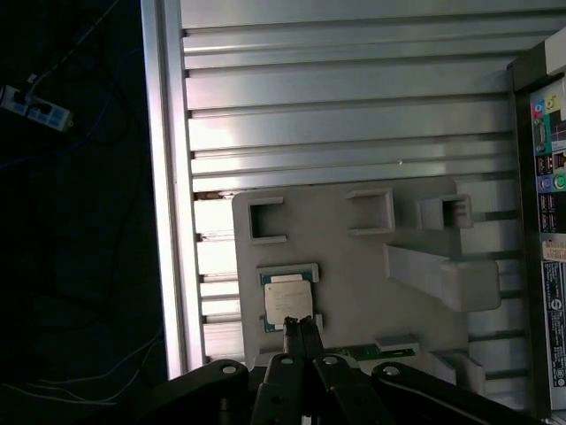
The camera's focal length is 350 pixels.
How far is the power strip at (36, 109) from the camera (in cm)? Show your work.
Actual size: about 7.3 cm
Edges: (32, 119), (41, 99)
Apparent size = sqrt((41 - 32)^2 + (119 - 99)^2) = 22 px
Distance from the camera = focal length * actual size / apparent size = 350 * 7.3 / 22 = 116.1 cm
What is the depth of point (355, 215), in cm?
33.5
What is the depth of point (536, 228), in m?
0.328
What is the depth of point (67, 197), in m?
1.151
